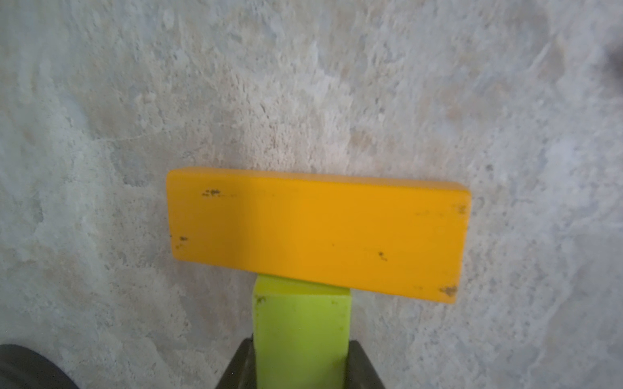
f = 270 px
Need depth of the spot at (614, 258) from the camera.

75 millimeters from the camera.

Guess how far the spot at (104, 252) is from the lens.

Somewhere near 119 millimeters.

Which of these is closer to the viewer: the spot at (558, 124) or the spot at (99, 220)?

Pretty sure it's the spot at (558, 124).

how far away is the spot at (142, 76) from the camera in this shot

The depth is 97 millimeters.

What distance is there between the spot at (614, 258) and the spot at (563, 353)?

They're about 30 millimeters apart.

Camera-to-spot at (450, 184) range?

74 millimeters from the camera.

